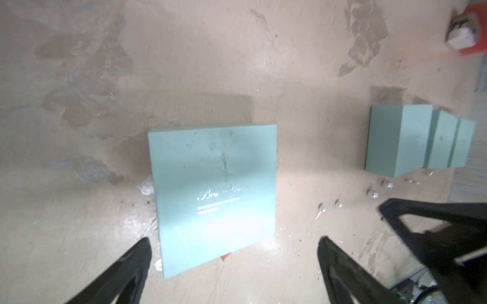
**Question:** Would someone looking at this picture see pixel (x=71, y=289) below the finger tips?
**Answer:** Yes.

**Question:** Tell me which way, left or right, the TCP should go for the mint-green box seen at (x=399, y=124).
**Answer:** Right!

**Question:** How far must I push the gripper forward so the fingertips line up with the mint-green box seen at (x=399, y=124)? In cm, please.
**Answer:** 14.7 cm forward.

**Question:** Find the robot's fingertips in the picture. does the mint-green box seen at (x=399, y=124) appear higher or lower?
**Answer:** Higher.

